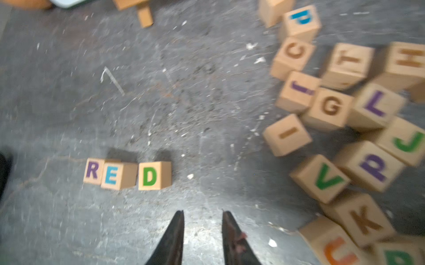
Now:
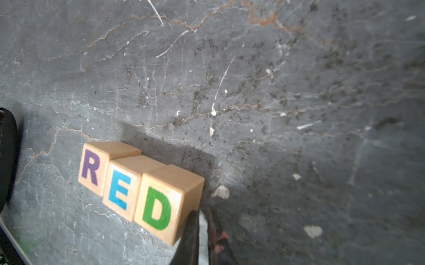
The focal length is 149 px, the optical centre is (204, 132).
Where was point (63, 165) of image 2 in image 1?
[52, 183]
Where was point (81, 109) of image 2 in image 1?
[69, 142]
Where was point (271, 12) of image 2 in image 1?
[169, 91]
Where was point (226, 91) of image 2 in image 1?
[154, 123]
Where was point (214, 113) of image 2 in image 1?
[149, 134]
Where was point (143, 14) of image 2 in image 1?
[113, 89]
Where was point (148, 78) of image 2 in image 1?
[116, 121]
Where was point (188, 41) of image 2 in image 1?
[136, 102]
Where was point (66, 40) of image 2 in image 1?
[59, 101]
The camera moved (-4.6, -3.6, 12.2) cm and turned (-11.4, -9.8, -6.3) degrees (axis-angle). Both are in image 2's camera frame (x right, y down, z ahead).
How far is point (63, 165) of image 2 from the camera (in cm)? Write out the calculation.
In image 1: (52, 183)
Lens distortion: small
Corrected for the turn = (52, 183) rotated by (11.4, 9.8, 6.3) degrees = (98, 134)
Disparity in x = 98 − 63 = 35 px
Pixels from centre = 98 − 204 = -106 px
Depth = (focal length × move right − pixels from centre × move ahead) / disparity = (149 × (-4.6) − (-106) × 12.2) / 35 = (-685.4 − (-1293.2)) / 35 = 607.8 / 35 = 17.4 cm
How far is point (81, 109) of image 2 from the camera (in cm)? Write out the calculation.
In image 1: (69, 142)
Lens distortion: small
Corrected for the turn = (69, 142) rotated by (11.4, 9.8, 6.3) degrees = (109, 101)
Disparity in x = 109 − 81 = 28 px
Pixels from centre = 109 − 204 = -95 px
Depth = (focal length × move right − pixels from centre × move ahead) / disparity = (149 × (-4.6) − (-95) × 12.2) / 28 = (-685.4 − (-1159)) / 28 = 473.6 / 28 = 16.9 cm
